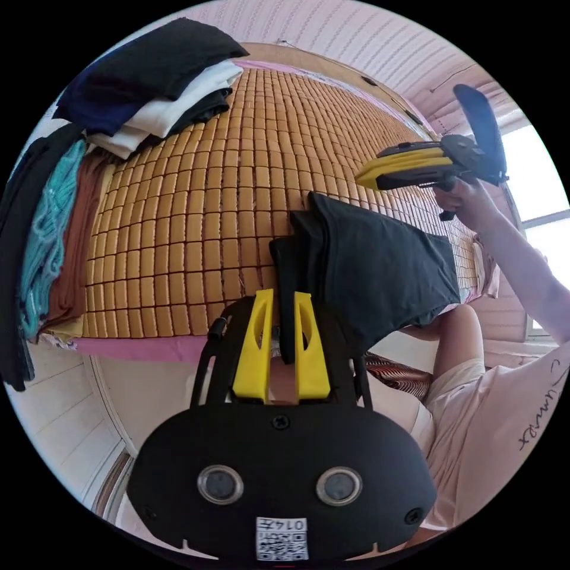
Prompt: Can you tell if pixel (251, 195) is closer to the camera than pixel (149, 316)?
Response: no

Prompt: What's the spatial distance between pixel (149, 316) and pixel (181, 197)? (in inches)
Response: 7.6 inches

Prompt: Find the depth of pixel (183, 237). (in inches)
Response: 8.4 inches

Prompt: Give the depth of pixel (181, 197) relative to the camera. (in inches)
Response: 8.4 inches

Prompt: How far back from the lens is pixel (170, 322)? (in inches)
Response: 8.1 inches

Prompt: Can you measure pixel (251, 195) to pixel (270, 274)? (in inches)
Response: 5.3 inches

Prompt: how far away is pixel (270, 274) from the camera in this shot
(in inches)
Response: 9.7 inches

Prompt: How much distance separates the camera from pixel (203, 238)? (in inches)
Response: 8.8 inches

